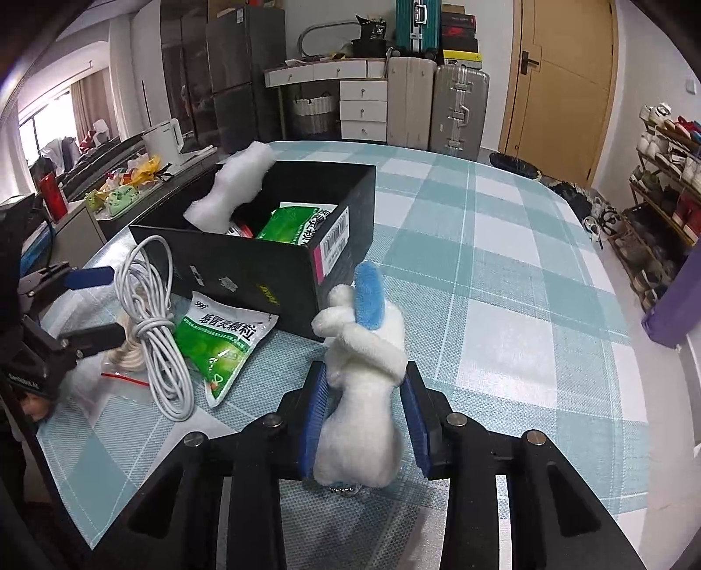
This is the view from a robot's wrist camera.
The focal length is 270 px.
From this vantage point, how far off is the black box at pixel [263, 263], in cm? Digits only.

13

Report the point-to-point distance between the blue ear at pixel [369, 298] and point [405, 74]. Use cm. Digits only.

186

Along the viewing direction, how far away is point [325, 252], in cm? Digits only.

14

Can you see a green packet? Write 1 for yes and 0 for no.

1

